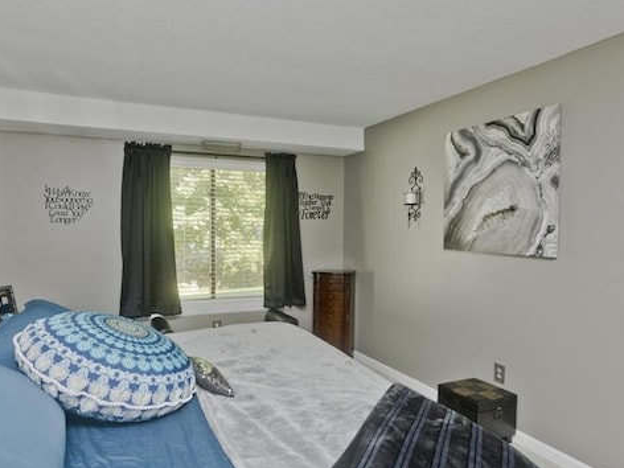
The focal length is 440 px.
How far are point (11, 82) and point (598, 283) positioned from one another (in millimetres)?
3967

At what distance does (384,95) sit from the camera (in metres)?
3.47

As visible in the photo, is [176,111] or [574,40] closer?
[574,40]

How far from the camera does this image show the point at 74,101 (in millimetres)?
3326

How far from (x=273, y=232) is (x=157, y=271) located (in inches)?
47.6

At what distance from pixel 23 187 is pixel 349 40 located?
292 cm

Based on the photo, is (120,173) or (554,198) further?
(120,173)

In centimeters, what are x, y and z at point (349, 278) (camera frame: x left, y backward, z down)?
(-38, -454, 46)

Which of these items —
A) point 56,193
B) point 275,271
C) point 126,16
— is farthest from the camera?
point 275,271

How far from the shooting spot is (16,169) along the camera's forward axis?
139 inches

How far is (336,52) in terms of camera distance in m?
2.61

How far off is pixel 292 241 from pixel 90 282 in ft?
6.53

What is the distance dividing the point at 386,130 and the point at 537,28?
6.37 ft

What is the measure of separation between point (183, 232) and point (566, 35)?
3.31 meters

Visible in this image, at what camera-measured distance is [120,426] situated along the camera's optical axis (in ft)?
4.86

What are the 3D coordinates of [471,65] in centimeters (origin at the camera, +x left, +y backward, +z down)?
(-99, -287, -105)

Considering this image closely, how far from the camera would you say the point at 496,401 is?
2840 mm

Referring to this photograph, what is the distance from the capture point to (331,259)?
16.2 feet

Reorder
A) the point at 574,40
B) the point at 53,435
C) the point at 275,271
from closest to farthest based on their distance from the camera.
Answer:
the point at 53,435 → the point at 574,40 → the point at 275,271

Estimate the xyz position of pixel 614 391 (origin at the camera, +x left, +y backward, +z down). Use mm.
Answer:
(-1639, -2497, 864)

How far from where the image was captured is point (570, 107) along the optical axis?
2731 mm

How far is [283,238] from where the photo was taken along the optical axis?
15.0 feet

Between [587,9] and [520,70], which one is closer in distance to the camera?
[587,9]
